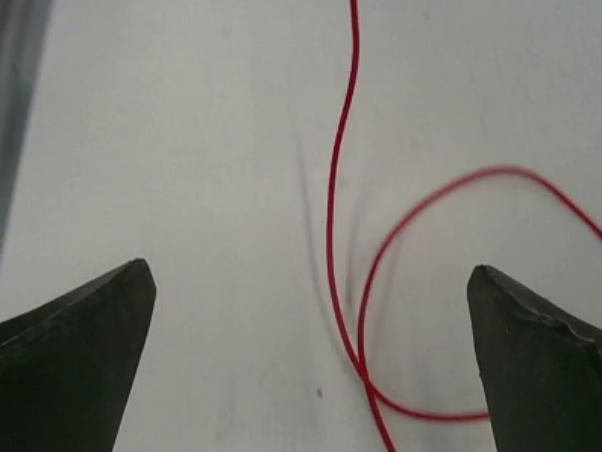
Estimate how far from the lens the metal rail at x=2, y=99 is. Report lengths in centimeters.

44.8 cm.

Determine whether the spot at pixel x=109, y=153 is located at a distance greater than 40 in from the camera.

No.

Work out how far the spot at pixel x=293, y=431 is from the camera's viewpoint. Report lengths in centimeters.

28.6 cm.

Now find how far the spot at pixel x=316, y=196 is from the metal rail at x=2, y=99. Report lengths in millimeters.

264 mm.

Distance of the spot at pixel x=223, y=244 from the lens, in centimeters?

34.4 cm.

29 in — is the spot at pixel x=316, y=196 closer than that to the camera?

Yes.

